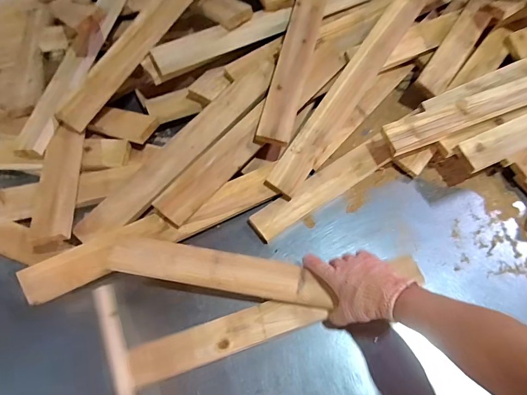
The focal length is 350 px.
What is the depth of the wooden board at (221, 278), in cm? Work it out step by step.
Edges: (109, 254), (327, 291)
Real span ≈ 36.2 cm
Span in pixels = √((327 - 109)² + (291 - 254)²) = 221 px
Distance from the camera = focal length · real span / span in pixels = 350 · 36.2 / 221 = 57.3 cm
